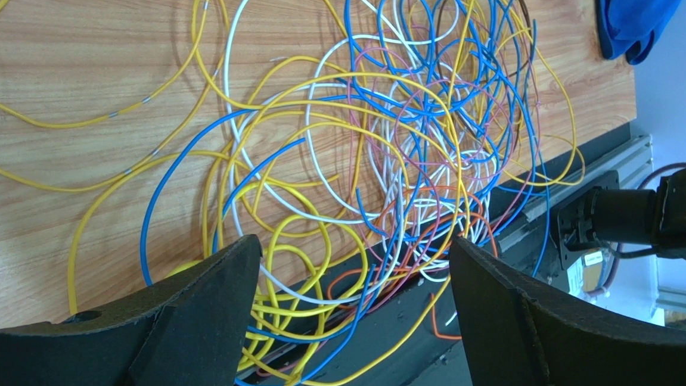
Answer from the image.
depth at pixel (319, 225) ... 21.1 cm
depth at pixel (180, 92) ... 17.4 cm
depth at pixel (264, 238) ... 19.8 cm
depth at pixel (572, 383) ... 6.2 cm
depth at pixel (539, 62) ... 38.4 cm
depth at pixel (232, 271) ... 11.6 cm
